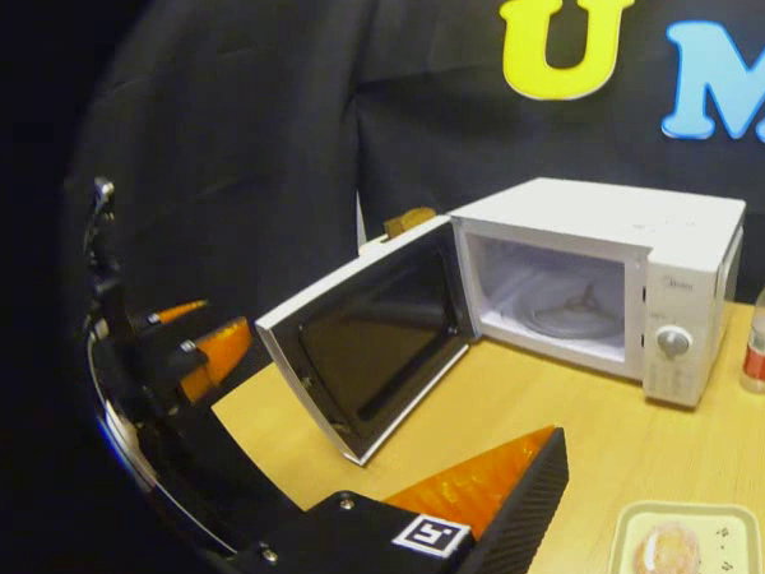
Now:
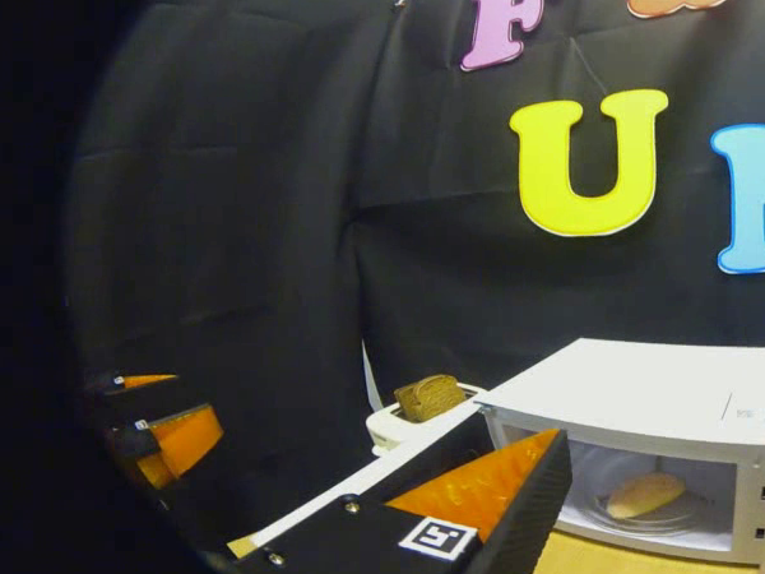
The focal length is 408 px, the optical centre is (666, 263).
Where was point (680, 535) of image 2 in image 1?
[590, 344]
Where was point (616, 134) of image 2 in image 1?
[587, 22]
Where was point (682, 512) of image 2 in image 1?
[596, 326]
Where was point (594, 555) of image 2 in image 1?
[521, 365]
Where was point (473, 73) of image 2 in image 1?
out of view
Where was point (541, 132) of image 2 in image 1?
[525, 18]
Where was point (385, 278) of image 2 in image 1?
[383, 142]
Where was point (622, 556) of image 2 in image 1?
[543, 366]
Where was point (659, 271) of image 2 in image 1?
[613, 133]
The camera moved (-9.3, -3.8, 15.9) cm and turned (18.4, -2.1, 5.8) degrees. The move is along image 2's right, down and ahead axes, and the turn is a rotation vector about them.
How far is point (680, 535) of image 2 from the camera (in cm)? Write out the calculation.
In image 1: (590, 344)
Lens distortion: too large to triangulate
Depth ≈ 38.0 cm
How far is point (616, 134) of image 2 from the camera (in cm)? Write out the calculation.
In image 1: (587, 22)
Lens distortion: too large to triangulate
Depth ≈ 75.4 cm
